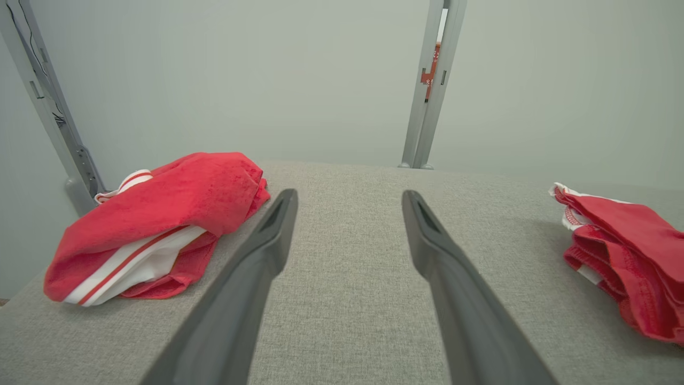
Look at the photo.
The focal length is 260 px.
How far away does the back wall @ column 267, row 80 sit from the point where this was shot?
about 66.4 cm

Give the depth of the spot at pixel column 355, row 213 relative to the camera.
about 32.1 cm

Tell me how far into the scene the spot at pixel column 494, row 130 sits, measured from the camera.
about 71.4 cm

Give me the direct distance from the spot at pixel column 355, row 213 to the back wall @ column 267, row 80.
about 50.0 cm

